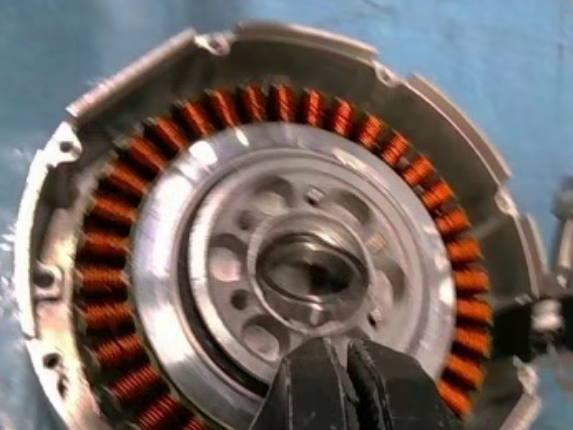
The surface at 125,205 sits 102 mm from the camera.
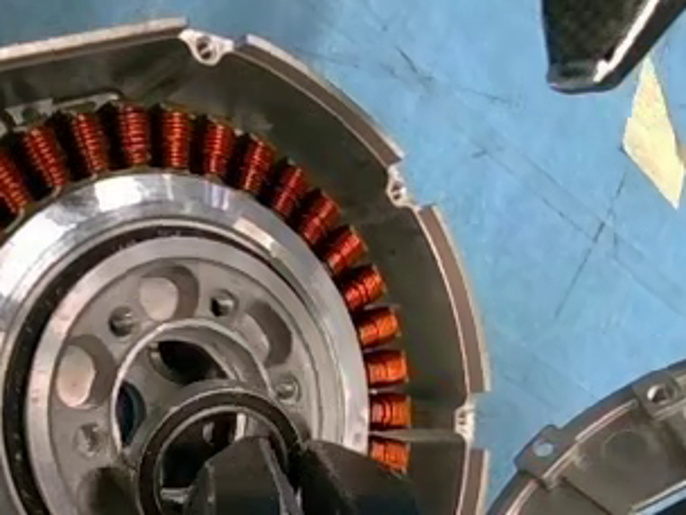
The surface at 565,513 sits 114 mm from the camera.
